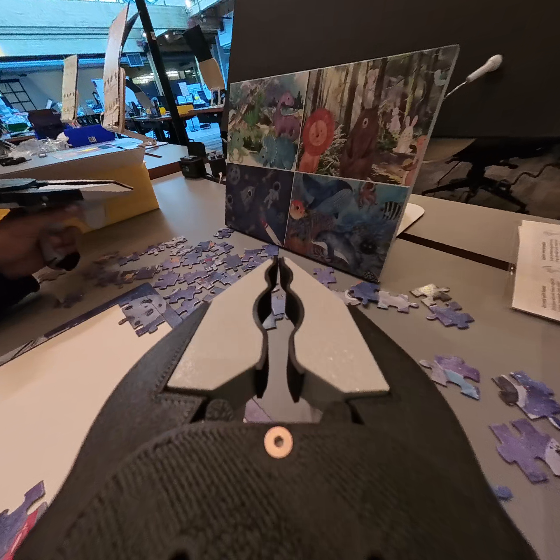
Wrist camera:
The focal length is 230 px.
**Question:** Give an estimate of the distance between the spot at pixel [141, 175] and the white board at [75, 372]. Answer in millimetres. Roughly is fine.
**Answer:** 431 millimetres

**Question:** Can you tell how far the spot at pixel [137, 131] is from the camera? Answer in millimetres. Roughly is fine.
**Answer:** 4307 millimetres

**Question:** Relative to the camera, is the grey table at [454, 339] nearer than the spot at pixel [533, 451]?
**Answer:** no

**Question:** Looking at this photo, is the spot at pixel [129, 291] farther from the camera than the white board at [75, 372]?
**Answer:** yes

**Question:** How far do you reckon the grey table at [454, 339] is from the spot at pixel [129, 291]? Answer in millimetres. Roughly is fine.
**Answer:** 392 millimetres

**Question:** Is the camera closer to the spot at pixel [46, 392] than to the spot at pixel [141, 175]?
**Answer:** yes

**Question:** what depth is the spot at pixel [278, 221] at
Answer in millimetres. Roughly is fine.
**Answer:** 365 millimetres

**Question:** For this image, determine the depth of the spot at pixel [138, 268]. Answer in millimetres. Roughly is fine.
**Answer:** 373 millimetres

